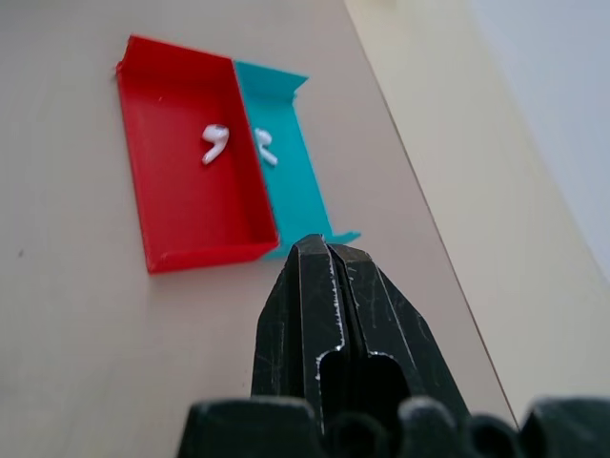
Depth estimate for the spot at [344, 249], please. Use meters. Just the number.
0.083

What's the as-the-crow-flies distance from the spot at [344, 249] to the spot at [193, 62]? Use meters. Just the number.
0.229

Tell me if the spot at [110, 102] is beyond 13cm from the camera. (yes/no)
yes

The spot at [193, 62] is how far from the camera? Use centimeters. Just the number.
26.0

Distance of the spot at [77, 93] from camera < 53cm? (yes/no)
yes

